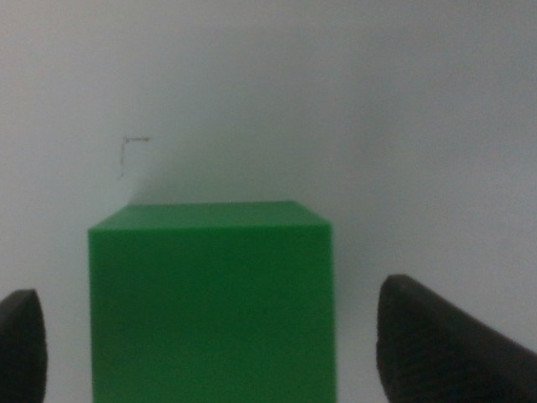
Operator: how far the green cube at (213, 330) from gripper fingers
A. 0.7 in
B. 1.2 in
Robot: A
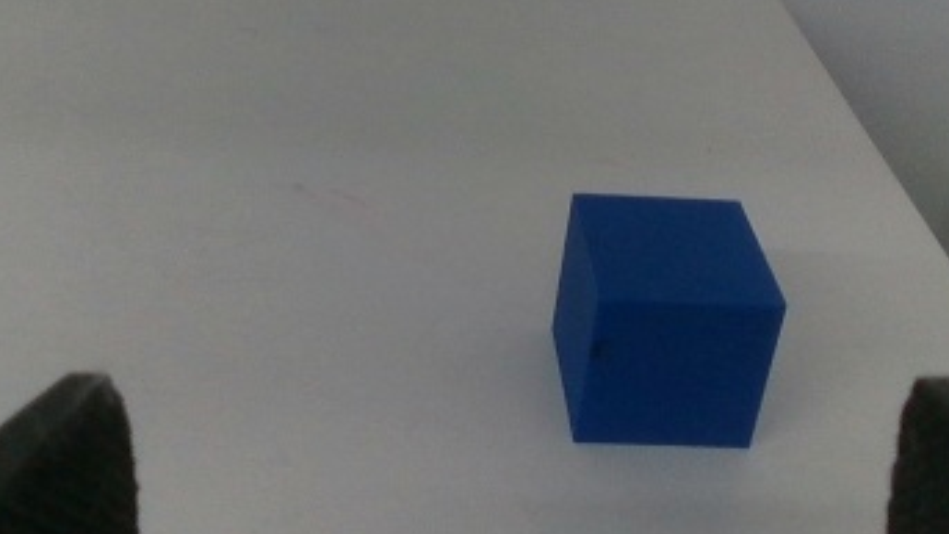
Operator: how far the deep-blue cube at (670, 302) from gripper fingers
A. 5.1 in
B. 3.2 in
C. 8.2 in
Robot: C
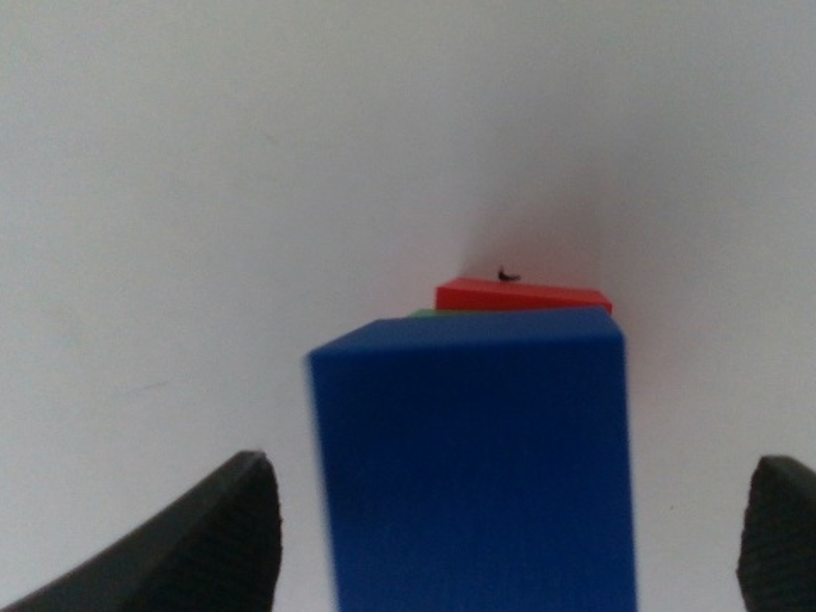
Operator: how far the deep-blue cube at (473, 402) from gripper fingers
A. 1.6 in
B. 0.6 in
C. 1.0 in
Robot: C
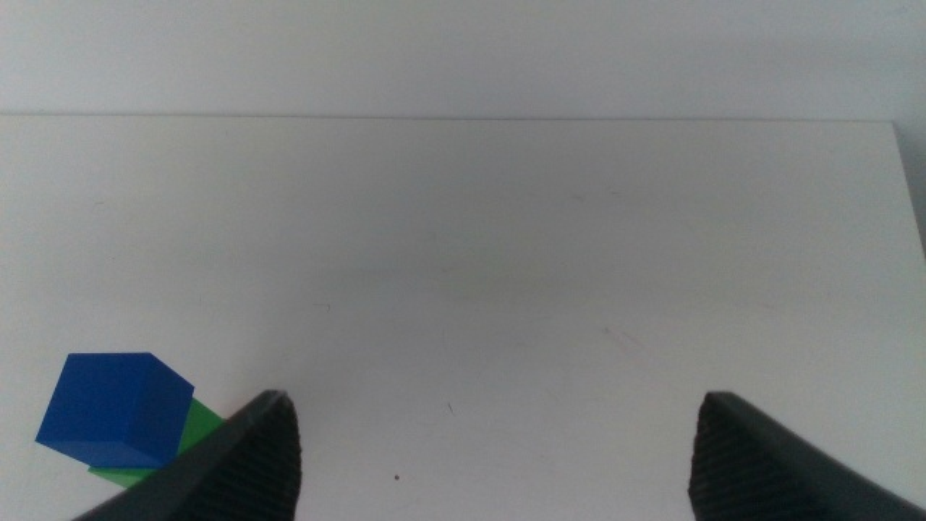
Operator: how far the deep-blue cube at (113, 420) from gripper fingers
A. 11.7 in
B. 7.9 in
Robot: A
